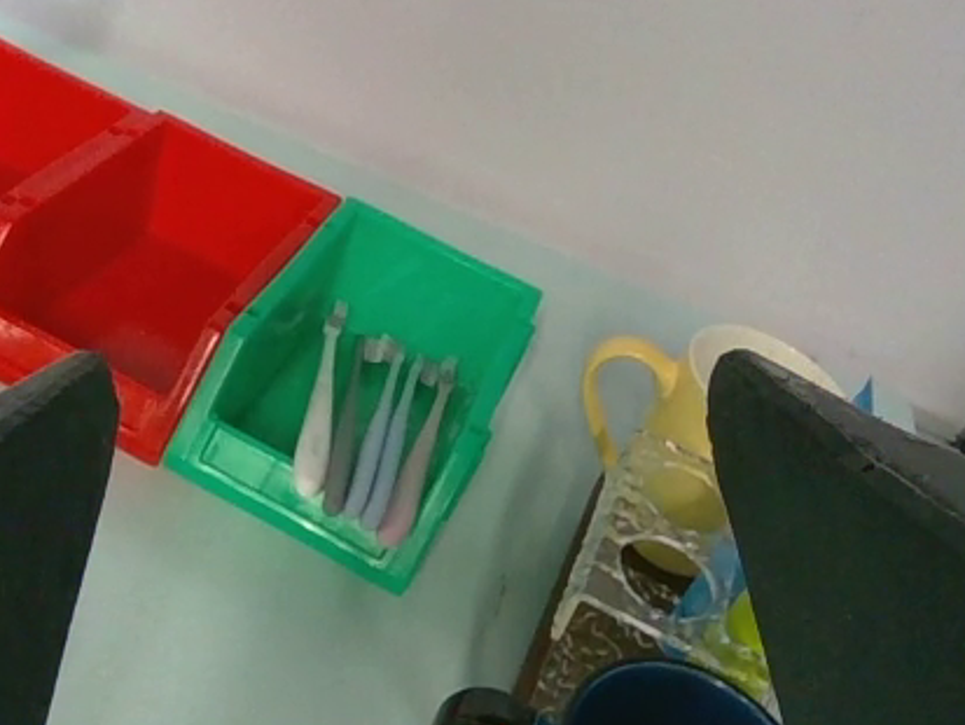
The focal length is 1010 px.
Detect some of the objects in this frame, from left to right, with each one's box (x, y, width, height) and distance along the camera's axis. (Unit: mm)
- green plastic bin: [166, 201, 374, 393]; 433 mm
- toothbrush: [292, 302, 56, 198]; 416 mm
- toothbrush: [322, 341, 50, 174]; 431 mm
- toothbrush: [379, 360, 77, 187]; 408 mm
- dish rack: [549, 433, 231, 287]; 360 mm

